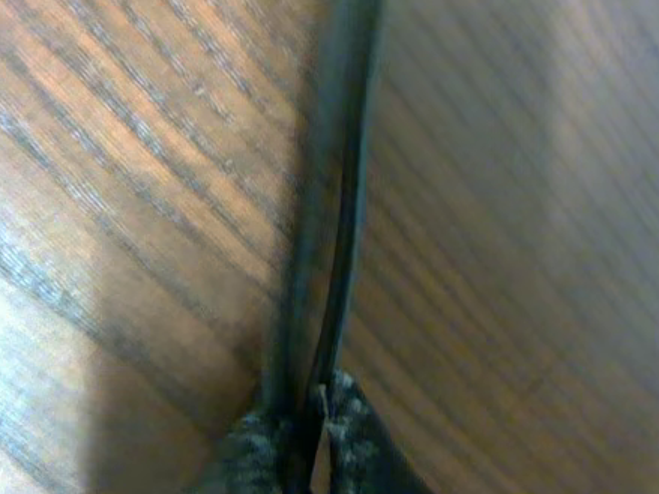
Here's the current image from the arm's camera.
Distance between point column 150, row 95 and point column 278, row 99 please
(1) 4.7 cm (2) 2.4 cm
2
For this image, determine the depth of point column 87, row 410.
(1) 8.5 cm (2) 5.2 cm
1
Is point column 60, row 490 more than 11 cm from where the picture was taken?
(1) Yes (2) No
2
